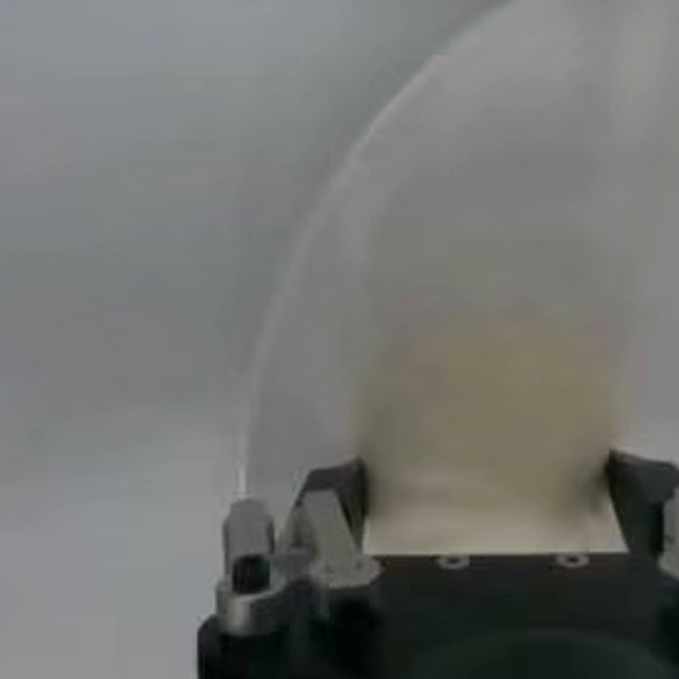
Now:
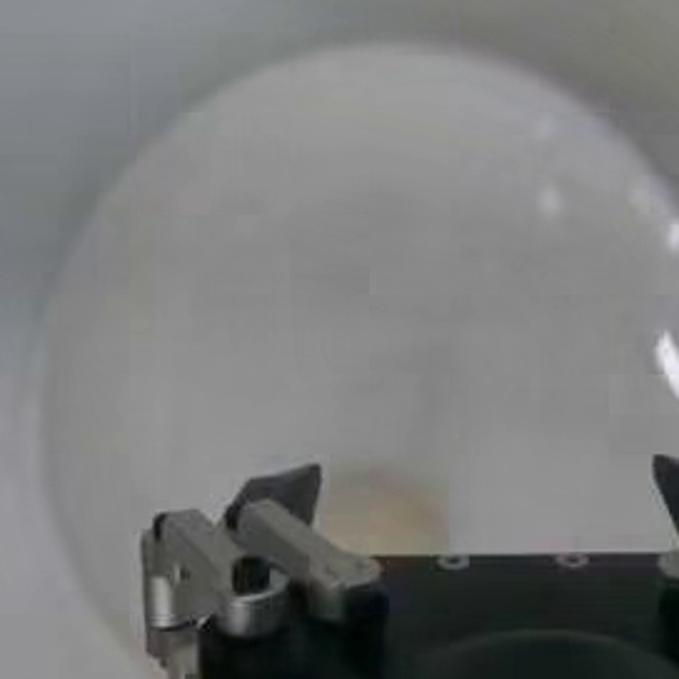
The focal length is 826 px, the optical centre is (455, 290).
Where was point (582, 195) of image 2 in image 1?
out of view
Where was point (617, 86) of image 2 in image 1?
out of view
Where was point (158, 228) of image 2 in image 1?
[373, 279]
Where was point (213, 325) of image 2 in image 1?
[468, 405]
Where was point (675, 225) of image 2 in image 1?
out of view
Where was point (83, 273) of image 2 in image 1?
[281, 364]
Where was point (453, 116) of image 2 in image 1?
out of view
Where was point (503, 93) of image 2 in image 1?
out of view
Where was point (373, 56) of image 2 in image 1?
out of view
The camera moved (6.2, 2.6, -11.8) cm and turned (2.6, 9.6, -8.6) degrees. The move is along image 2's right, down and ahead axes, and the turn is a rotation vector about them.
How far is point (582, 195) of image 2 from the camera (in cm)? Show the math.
Match in image 1: out of view, so can't triangulate
Depth by eye ≈ 39.4 cm
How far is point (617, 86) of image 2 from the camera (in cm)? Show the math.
Match in image 1: out of view, so can't triangulate
Depth by eye ≈ 41.5 cm
